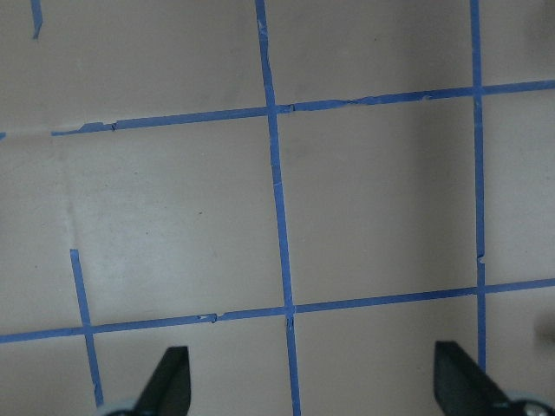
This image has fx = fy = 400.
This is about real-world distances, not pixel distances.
The distance of the spot at pixel x=209, y=15 from the spot at pixel x=59, y=89 is about 187 millimetres.
A string stretched from the spot at pixel x=6, y=143 to the spot at pixel x=220, y=61 would measure 261 millimetres.
The direct distance between the spot at pixel x=122, y=100 and the spot at pixel x=370, y=198 works out to 306 millimetres.
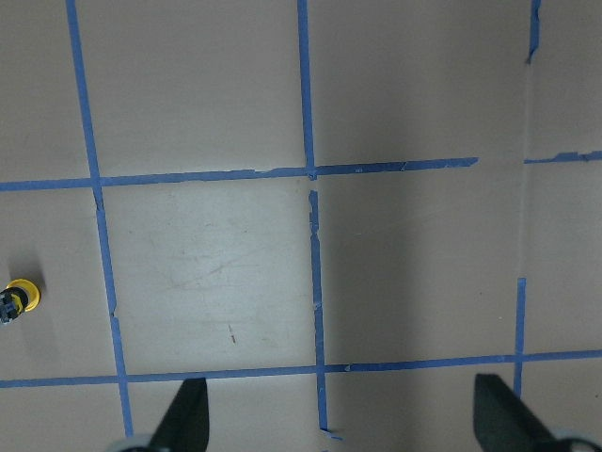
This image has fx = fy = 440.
The distance of the spot at pixel x=333, y=164 from the spot at pixel x=39, y=104 is about 326 millimetres.
A string stretched from the spot at pixel x=339, y=162 to the spot at pixel x=368, y=399 would measure 293 millimetres.
The direct distance between the spot at pixel x=214, y=348 and the spot at pixel x=294, y=157 works out to 247 millimetres.
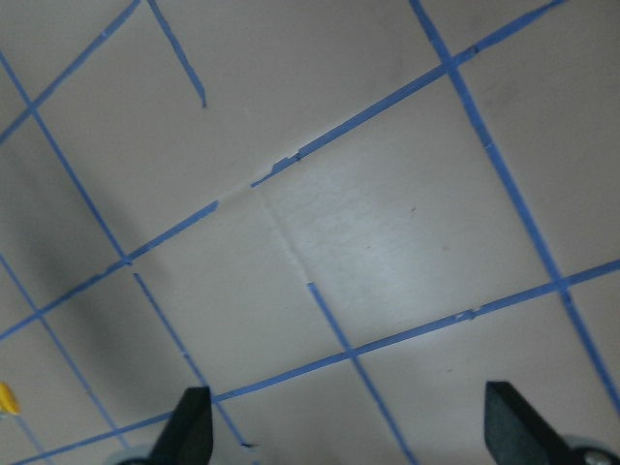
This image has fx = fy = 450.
The distance of the spot at pixel x=591, y=403 from the spot at pixel x=304, y=301 is about 328 millimetres.
A string stretched from the spot at pixel x=562, y=178 to the spot at pixel x=447, y=77 would measure 142 millimetres.
The direct distance between the spot at pixel x=139, y=237 and the spot at pixel x=126, y=30 works out to 260 millimetres.
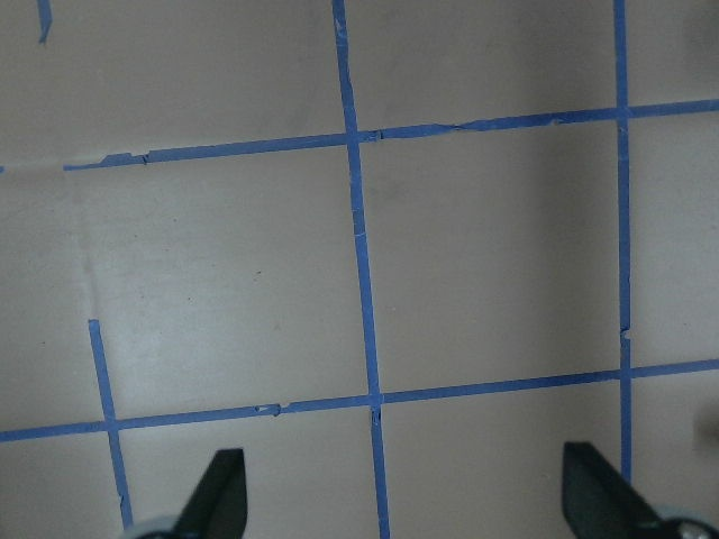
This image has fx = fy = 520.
The distance of the spot at pixel x=8, y=387 from the spot at pixel x=134, y=402 is about 115 millimetres.
A string stretched from the spot at pixel x=645, y=173 to the spot at pixel x=483, y=409 would measure 260 millimetres.
The direct distance between the spot at pixel x=88, y=63 and the spot at pixel x=211, y=173 works out to 135 millimetres.
